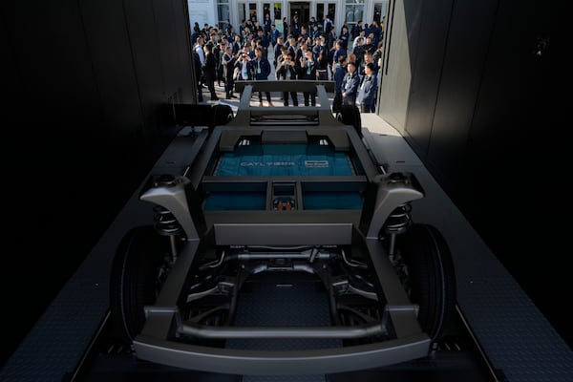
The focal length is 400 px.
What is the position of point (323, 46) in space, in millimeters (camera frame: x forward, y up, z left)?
(11266, 4075, -1036)

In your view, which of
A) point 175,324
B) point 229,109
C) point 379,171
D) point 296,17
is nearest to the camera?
point 175,324

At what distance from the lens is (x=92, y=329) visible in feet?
8.48

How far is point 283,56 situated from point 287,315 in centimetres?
771

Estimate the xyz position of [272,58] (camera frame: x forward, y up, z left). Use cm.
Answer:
(1752, 579, 61)

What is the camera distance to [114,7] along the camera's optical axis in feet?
14.2

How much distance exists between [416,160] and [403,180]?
3.57 m

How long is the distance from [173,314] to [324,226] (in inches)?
42.8

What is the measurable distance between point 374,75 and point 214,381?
6.75 metres

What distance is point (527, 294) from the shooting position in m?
3.00

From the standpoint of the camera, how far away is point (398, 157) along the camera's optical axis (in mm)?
5781

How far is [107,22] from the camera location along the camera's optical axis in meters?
4.14

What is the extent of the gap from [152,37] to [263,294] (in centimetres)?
424

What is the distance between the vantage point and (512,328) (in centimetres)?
266

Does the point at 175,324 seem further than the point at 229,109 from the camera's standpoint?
No

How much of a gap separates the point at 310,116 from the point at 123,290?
3580 mm

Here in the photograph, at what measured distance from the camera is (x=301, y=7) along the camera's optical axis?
21.4 meters

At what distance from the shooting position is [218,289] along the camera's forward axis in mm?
2668

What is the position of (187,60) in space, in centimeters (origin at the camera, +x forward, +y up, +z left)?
(746, 243, 184)

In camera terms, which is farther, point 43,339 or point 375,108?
point 375,108

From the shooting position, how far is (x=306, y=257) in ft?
9.12

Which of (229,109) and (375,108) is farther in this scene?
(375,108)

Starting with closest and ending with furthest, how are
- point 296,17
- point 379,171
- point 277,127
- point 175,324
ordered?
1. point 175,324
2. point 379,171
3. point 277,127
4. point 296,17
